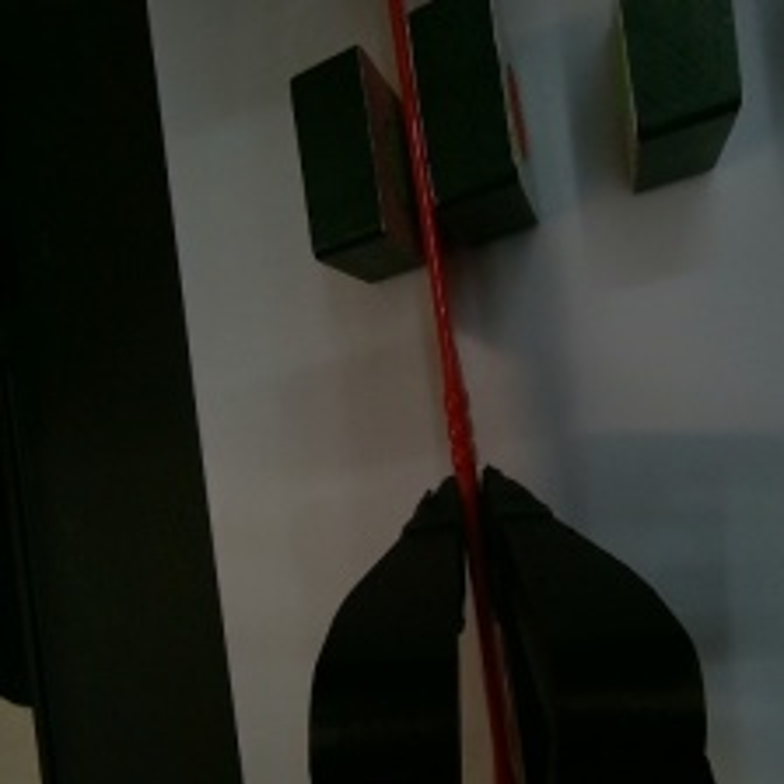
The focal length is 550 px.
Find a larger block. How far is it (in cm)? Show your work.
Location: (680, 61)
Edge pixels: (628, 96), (739, 86)
Size in the image = √((739 - 628)² + (96 - 86)²) = 111 px
Physical size ≈ 2.2 cm
Distance = focal length · physical size / size in the image = 550 · 2.2 / 111 = 10.9 cm
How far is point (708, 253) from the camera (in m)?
0.150
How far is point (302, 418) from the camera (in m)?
0.194
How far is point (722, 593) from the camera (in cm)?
15.3
